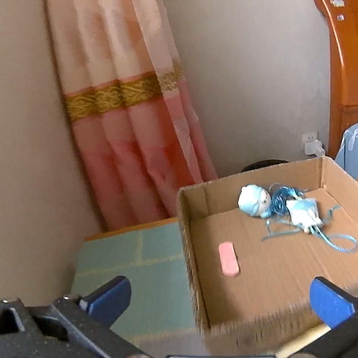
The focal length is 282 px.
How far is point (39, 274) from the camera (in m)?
0.332
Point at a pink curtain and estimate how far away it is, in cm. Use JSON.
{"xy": [125, 102], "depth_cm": 58.5}
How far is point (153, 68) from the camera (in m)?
0.580
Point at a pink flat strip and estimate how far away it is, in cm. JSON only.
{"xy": [229, 259], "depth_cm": 36.4}
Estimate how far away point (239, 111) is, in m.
1.076
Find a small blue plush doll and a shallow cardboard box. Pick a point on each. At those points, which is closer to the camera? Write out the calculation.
Small blue plush doll: pixel (256, 201), depth ≈ 40.5 cm
Shallow cardboard box: pixel (299, 287), depth ≈ 31.4 cm
Compare the depths: 31.4 < 40.5
Answer: shallow cardboard box
